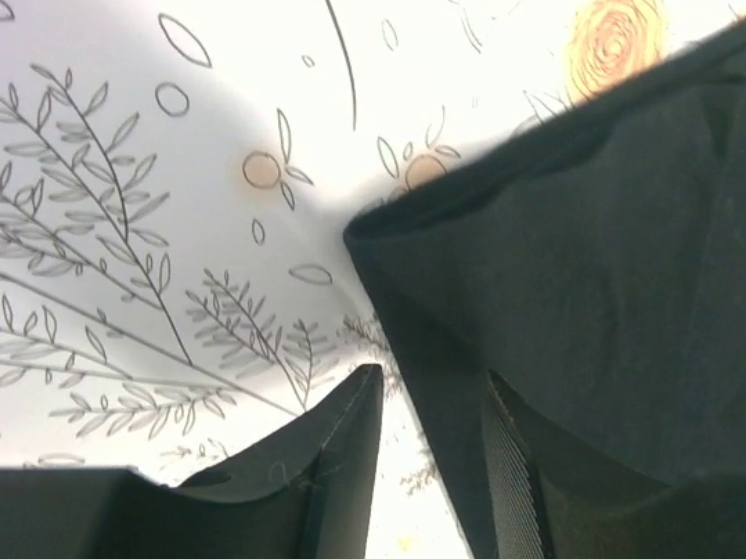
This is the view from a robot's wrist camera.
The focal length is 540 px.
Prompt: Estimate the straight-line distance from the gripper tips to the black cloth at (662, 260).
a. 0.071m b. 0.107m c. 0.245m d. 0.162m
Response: b.

